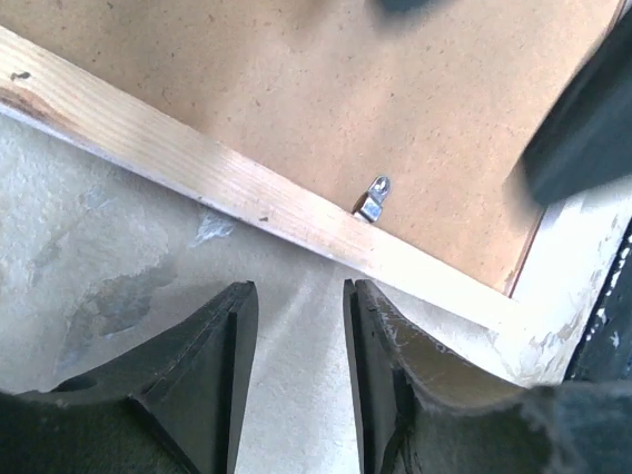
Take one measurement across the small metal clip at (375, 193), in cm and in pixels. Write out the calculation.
Real span: about 1.6 cm
Edge pixels: (364, 219), (383, 175)
Apparent span = sqrt((383 - 364)^2 + (219 - 175)^2) = 48 px
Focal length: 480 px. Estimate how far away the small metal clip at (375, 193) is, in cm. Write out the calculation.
Depth = focal length * real span / apparent span = 480 * 1.6 / 48 = 16.0 cm
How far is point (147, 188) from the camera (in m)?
0.13
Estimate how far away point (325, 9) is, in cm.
14.0
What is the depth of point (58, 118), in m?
0.10
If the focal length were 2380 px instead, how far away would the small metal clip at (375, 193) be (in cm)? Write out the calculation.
Depth = focal length * real span / apparent span = 2380 * 1.6 / 48 = 79.3 cm
